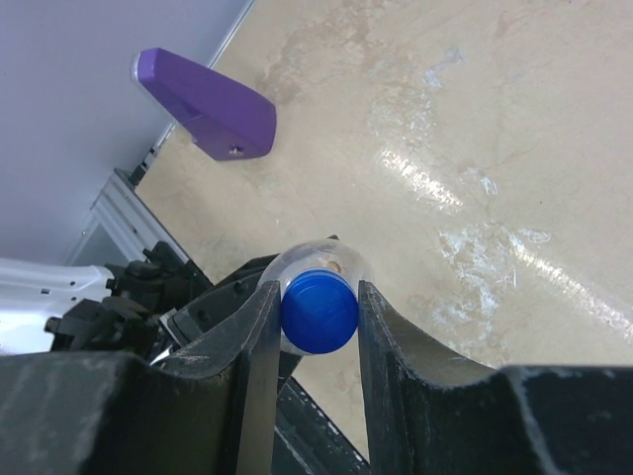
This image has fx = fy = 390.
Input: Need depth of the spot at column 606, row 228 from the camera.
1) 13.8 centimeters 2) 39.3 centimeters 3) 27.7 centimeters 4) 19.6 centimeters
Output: 2
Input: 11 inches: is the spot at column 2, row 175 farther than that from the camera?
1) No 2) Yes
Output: 2
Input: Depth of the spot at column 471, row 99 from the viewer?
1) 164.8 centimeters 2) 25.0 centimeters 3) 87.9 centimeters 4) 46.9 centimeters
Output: 4
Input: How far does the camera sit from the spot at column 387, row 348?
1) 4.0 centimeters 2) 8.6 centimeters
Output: 2
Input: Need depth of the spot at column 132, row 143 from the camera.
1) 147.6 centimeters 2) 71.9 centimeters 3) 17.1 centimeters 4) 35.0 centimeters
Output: 2
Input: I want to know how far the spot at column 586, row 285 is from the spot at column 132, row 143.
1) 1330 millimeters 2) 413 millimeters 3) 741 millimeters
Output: 3
